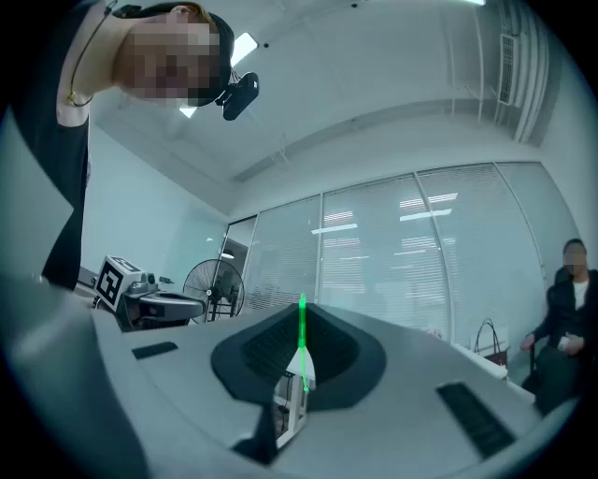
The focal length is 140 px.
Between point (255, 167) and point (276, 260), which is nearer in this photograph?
point (276, 260)

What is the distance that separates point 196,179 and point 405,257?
123.26 inches

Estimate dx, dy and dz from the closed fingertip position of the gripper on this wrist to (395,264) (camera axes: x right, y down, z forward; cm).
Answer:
(74.2, 15.6, 85.7)

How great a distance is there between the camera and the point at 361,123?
1.580m

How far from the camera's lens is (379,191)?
1.248 metres

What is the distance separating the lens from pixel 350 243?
121.4cm

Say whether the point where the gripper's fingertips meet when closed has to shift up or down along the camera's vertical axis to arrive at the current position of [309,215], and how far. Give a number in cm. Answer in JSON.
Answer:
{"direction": "up", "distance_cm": 29.3}

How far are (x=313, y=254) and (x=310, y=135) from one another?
1781 millimetres

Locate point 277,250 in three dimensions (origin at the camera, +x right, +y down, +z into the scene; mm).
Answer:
(-258, 148, 1593)

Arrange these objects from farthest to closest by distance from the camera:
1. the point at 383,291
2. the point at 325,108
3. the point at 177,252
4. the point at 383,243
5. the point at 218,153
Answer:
the point at 218,153 → the point at 177,252 → the point at 325,108 → the point at 383,243 → the point at 383,291

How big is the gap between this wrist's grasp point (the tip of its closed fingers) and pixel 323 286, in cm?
116.6

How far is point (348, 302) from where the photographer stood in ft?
3.416

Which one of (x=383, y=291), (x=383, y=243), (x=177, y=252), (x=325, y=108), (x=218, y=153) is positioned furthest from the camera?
(x=218, y=153)

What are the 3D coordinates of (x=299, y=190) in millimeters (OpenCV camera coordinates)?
(-15, -609, 1778)

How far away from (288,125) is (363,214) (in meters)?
1.630

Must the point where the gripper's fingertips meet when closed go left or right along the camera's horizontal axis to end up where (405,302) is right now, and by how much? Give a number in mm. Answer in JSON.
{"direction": "right", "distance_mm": 758}

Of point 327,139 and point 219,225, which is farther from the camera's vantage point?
point 219,225

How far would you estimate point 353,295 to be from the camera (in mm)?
1042

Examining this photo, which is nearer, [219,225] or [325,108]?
[325,108]

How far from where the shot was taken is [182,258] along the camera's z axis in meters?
1.789

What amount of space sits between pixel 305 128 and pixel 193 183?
6.712 ft

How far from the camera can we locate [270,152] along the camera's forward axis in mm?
2060

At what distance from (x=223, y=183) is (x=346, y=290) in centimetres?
278.1

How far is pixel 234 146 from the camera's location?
6.668 ft

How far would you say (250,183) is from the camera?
2596 mm

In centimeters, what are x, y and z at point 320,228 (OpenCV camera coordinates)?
(19.8, -8.7, 142.5)

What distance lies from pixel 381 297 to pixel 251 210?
206.8cm
